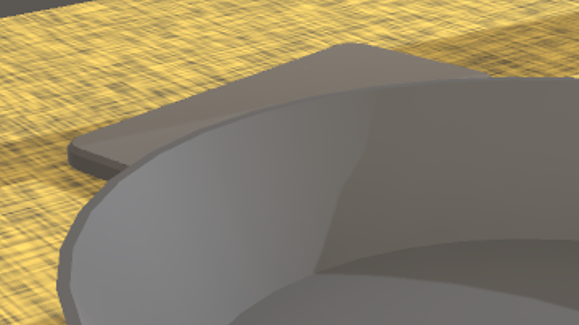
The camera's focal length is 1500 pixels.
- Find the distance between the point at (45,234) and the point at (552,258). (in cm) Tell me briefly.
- 15 cm
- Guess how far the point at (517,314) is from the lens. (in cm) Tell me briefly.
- Close to 40 cm.
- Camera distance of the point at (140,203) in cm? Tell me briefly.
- Around 38 cm.
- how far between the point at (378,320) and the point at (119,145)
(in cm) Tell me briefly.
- Roughly 14 cm.
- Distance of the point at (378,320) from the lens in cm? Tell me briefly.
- Roughly 40 cm.
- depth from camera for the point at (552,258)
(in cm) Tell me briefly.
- Close to 43 cm.
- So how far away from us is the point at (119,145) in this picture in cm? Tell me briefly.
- 51 cm or so.
